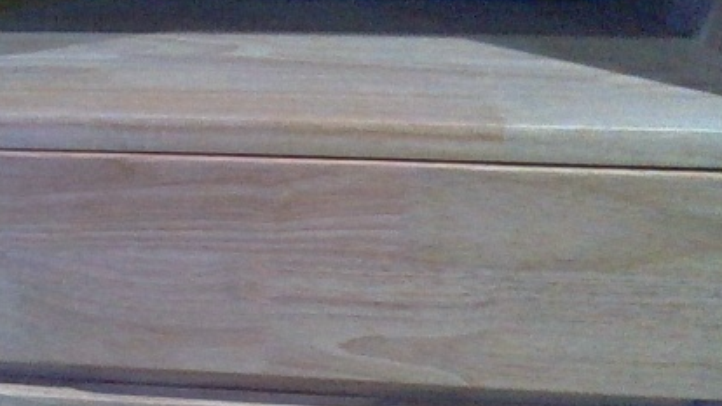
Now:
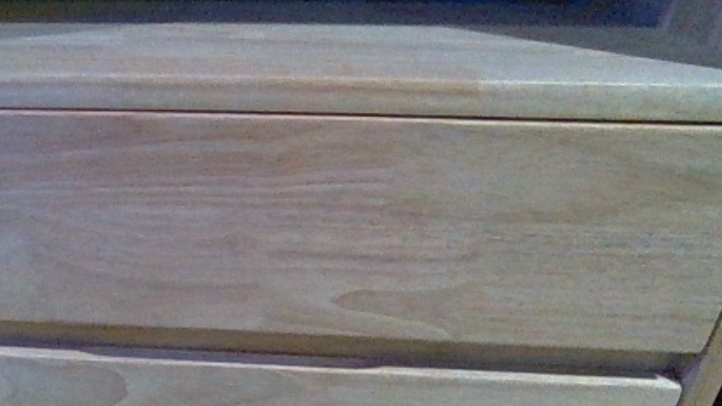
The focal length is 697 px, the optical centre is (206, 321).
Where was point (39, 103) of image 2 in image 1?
[24, 144]
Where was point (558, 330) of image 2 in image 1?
[578, 376]
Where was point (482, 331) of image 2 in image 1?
[497, 377]
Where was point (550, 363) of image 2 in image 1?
[567, 405]
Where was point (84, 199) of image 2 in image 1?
[75, 243]
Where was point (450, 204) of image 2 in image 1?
[468, 252]
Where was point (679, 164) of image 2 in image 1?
[717, 213]
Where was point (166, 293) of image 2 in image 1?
[164, 336]
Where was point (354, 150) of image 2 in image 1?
[366, 196]
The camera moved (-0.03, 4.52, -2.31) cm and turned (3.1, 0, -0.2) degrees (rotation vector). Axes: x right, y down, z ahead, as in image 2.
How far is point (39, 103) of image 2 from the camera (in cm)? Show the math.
In image 1: (24, 144)
Lens distortion: small
With the camera's turn undone = (24, 144) rotated by (-3.1, 0, 0.2) degrees = (27, 183)
Parallax in y = 183 - 103 = 80 px
Pixels from centre = 183 - 321 = -138 px
Depth = (focal length * move down - pixels from centre * move ahead) / parallax = (697 * 4.52 - (-138) * (-2.31)) / 80 = (3150.44 - 318.78) / 80 = 2831.66 / 80 = 35.4 cm
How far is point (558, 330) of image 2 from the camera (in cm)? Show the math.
In image 1: (578, 376)
Lens distortion: small
With the camera's turn undone = (578, 376) rotated by (-3.1, 0, 0.2) degrees = (580, 415)
Parallax in y = 415 - 330 = 85 px
Pixels from centre = 415 - 321 = 94 px
Depth = (focal length * move down - pixels from centre * move ahead) / parallax = (697 * 4.52 - 94 * (-2.31)) / 85 = (3150.44 - (-217.14)) / 85 = 3367.58 / 85 = 39.6 cm
